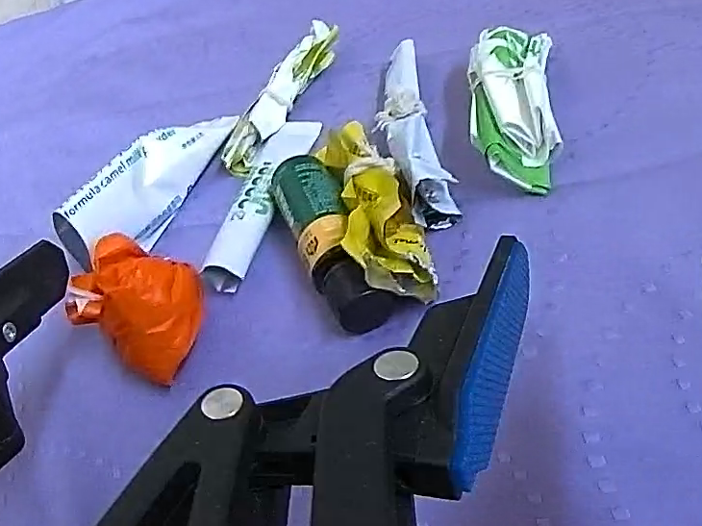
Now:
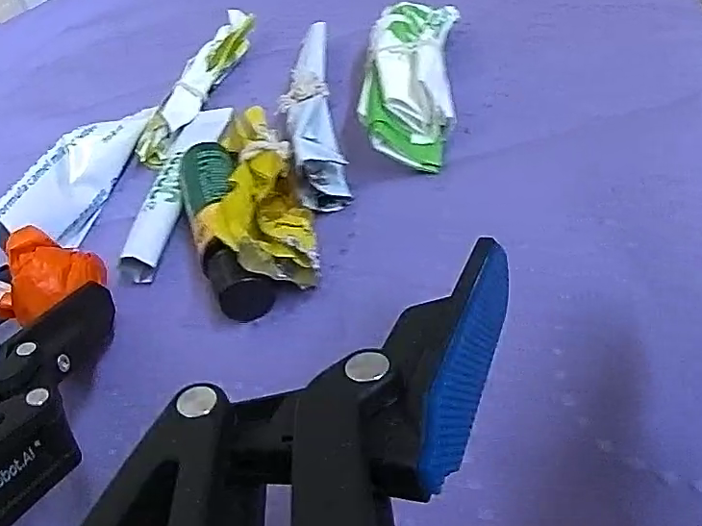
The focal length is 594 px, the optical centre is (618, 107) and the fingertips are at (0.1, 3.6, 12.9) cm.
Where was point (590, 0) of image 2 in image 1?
[677, 35]
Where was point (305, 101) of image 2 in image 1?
[405, 119]
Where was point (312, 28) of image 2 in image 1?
[400, 45]
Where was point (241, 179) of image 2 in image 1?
[353, 194]
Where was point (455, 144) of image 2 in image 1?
[562, 168]
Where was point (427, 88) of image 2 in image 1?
[541, 114]
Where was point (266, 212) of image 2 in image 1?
[384, 227]
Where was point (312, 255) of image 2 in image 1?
[431, 270]
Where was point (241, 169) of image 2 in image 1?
[350, 184]
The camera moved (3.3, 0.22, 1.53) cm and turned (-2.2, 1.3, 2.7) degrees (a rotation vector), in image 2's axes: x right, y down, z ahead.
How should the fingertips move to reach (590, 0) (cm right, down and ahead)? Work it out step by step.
Same point in image 1: (677, 35)
Lens distortion: small
With the camera's turn undone = (677, 35) rotated by (2.2, -1.3, -2.7) degrees = (660, 10)
Parallax in x = 660 - 590 = 70 px
Pixels from centre = 660 - 618 = 42 px
Depth = (focal length * move right - pixels from centre * move ahead) / parallax = (594 * 3.3 - 42 * 1.53) / 70 = (1960.2 - 64.26) / 70 = 1895.94 / 70 = 27.1 cm
Right of the camera = (x - centre x) * depth / focal length = (590 - 618) * 27.1 / 594 = -1.3 cm
Down from the camera = (y - centre y) * depth / focal length = (0 - 107) * 27.1 / 594 = -4.9 cm
Offset = (right, down, depth) - fingertips = (-1.3, -4.9, 27.1) - (0.1, 3.6, 12.9) = (-1.4, -8.5, 14.2) cm
Would the fingertips close on that exact spot? no
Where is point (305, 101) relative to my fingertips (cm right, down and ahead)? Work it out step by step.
Same point in image 1: (405, 119)
Lens distortion: too large to triangulate
Depth by eye ~ 20.7 cm
Right of the camera ~ -12.1 cm
Down from the camera ~ -0.2 cm
Offset = (right, down, depth) - fingertips = (-12.1, -0.2, 20.7) - (0.1, 3.6, 12.9) = (-12.2, -3.8, 7.8) cm
Would the fingertips close on that exact spot? no
